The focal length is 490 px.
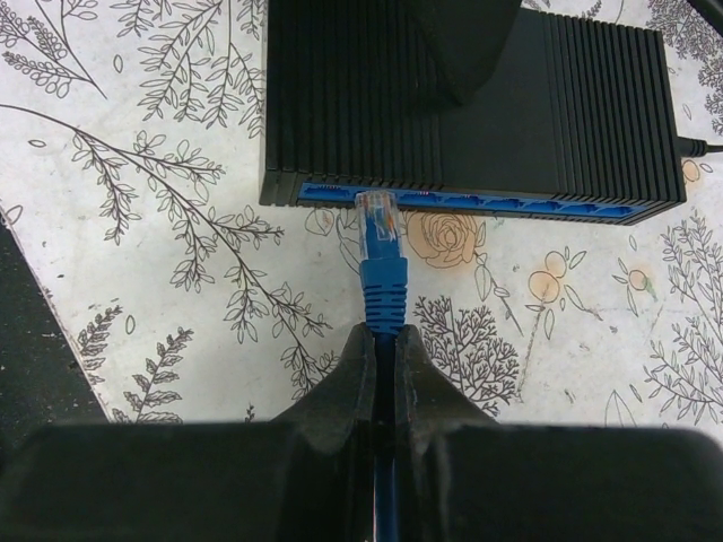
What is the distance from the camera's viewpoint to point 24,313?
14.9 cm

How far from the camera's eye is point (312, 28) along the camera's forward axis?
0.139 meters

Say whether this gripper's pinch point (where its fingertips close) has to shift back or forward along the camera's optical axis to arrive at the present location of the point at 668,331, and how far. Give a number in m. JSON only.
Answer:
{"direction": "forward", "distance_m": 0.031}

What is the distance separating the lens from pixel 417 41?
0.481ft

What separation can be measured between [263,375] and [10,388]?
72 mm

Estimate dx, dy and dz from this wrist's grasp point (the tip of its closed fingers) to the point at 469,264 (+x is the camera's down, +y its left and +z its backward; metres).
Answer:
(-0.022, -0.029, -0.017)

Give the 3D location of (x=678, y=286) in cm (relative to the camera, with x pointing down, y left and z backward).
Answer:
(0.6, -12.5, -18.5)

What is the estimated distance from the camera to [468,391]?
158 mm

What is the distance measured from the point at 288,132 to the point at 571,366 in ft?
0.401

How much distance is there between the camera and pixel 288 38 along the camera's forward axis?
0.137m

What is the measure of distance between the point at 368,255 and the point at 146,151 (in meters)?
0.075

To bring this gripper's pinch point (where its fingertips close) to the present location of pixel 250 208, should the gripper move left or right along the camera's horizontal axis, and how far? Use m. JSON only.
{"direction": "left", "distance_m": 0.042}

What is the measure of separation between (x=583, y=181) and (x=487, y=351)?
0.063 metres

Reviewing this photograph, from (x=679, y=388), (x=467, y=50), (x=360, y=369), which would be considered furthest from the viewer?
(x=679, y=388)

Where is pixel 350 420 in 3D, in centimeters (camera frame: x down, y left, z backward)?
(2.4, 0.2, -7.8)

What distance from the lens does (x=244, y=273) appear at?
0.489 ft

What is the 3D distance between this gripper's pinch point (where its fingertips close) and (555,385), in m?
0.065

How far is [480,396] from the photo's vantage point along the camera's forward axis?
15.8 centimetres

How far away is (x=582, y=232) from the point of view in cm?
17.9

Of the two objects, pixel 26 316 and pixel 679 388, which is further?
pixel 679 388

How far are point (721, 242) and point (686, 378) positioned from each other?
0.202 feet

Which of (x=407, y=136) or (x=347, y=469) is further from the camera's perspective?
(x=407, y=136)

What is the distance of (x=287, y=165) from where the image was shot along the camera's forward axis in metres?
0.129

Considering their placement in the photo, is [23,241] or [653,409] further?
[653,409]

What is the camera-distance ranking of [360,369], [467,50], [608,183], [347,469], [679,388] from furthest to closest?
[679,388]
[608,183]
[467,50]
[360,369]
[347,469]

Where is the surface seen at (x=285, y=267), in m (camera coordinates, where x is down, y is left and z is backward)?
(-0.001, 0.023, -0.152)

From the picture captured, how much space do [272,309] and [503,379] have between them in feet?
0.259
